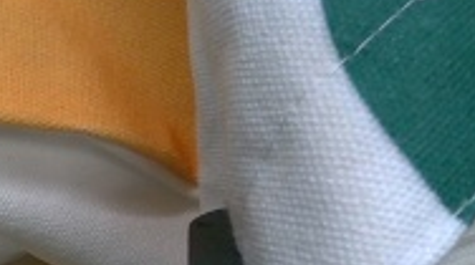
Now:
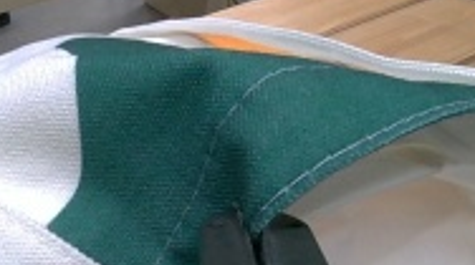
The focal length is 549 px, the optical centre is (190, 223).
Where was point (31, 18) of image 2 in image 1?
out of view
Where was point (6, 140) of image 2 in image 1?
out of view
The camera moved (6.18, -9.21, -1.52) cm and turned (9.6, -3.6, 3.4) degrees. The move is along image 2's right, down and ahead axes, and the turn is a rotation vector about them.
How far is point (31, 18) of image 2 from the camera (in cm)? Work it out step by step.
Match in image 1: out of view, so can't triangulate
Depth by eye ≈ 216.9 cm
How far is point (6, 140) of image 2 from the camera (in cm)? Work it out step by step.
Match in image 1: out of view, so can't triangulate
Depth by eye ≈ 14.9 cm
